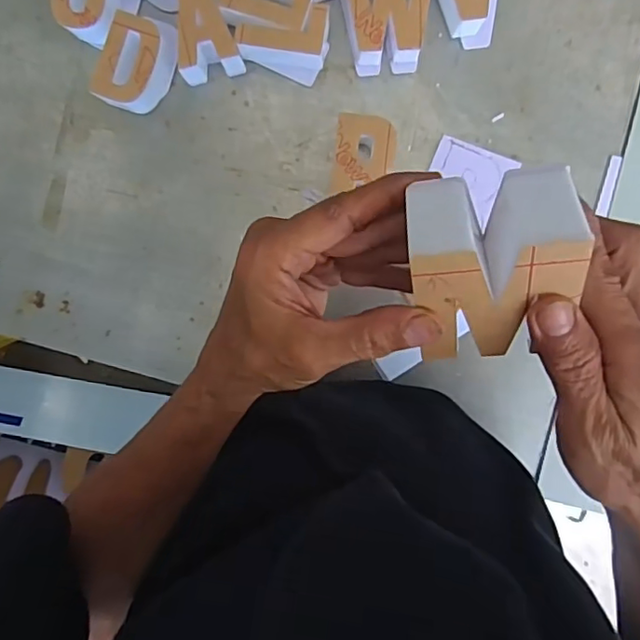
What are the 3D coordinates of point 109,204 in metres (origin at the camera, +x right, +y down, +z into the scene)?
(-0.220, -0.122, 0.568)

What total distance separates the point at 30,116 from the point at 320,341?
0.475 meters

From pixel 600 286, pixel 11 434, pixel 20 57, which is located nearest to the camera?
pixel 600 286

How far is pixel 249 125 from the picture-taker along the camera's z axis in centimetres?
55.3

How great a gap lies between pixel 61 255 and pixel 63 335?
8.4 centimetres

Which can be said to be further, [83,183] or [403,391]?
[83,183]

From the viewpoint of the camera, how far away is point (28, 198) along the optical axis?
56.7 centimetres

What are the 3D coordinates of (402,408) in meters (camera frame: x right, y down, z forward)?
(0.060, 0.063, 0.423)

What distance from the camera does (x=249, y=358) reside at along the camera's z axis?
0.909ft

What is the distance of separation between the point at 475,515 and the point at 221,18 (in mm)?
470

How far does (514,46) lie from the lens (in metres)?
0.534

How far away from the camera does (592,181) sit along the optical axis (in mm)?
548

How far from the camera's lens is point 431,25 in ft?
1.744

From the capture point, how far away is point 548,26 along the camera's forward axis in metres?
0.533

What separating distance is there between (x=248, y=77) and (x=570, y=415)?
0.445 meters

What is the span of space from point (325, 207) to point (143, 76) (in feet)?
1.145

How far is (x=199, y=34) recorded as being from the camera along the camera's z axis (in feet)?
1.658

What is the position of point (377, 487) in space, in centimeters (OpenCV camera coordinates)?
(3.2, 9.2, 32.3)

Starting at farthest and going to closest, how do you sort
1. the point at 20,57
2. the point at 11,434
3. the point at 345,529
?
the point at 11,434
the point at 20,57
the point at 345,529

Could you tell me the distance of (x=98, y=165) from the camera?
22.11 inches

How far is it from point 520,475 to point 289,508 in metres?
0.177

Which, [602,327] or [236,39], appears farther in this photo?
[236,39]

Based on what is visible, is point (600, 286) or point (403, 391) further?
point (403, 391)
